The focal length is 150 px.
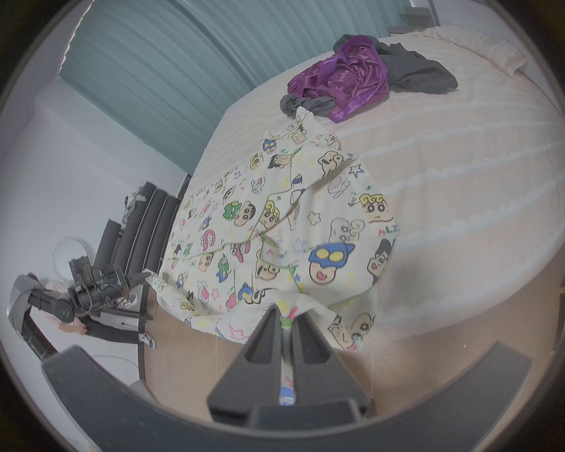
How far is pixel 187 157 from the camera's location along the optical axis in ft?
5.972

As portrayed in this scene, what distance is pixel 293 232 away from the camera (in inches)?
8.64

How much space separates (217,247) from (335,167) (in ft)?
0.843

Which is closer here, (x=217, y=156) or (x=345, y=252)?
(x=345, y=252)

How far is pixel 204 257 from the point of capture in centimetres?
30.1

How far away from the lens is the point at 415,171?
16.2 centimetres

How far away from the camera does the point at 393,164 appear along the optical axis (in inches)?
7.29

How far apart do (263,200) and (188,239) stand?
282mm

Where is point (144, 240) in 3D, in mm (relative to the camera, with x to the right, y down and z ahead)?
(-1563, 162, 1353)

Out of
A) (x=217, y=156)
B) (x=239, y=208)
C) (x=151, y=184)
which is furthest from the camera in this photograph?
(x=151, y=184)

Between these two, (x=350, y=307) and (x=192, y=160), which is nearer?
(x=350, y=307)

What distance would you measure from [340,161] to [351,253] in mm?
141

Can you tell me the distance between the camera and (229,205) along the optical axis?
33.7cm

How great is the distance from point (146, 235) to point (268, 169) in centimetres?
189.1

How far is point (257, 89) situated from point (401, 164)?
123.0 cm

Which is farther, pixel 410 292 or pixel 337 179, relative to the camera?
pixel 337 179

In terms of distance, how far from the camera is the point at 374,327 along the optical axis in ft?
0.428

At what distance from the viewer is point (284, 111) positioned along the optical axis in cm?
37.8

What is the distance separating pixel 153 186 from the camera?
1.569 meters

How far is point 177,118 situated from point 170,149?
48.8cm

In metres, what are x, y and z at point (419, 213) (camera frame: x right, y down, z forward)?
(0.164, -0.015, 0.143)

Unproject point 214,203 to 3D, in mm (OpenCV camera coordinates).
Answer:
(-187, -62, 401)

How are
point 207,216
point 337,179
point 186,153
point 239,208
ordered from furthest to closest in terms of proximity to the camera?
point 186,153
point 207,216
point 239,208
point 337,179
